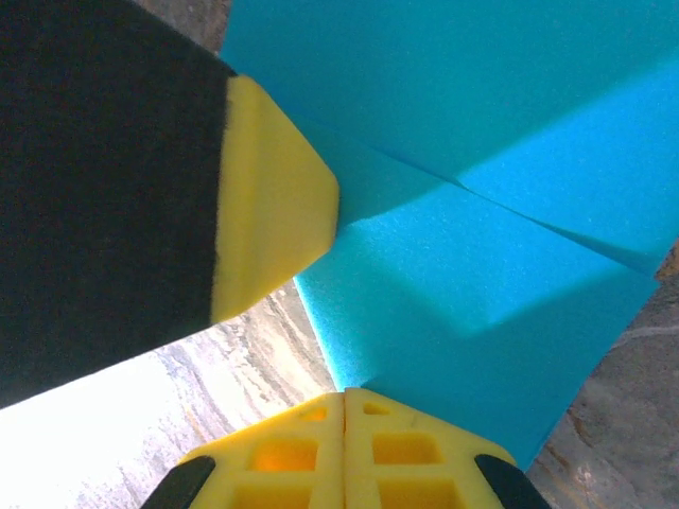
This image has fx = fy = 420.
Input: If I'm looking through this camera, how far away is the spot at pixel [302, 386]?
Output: 0.108 m
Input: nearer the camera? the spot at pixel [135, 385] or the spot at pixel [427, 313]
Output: the spot at pixel [427, 313]
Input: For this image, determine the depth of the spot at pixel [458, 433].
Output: 0.070 m
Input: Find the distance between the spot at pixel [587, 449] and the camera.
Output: 0.077 m
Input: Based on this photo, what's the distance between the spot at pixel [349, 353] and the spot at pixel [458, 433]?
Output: 0.031 m
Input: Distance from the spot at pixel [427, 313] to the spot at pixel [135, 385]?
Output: 0.113 m
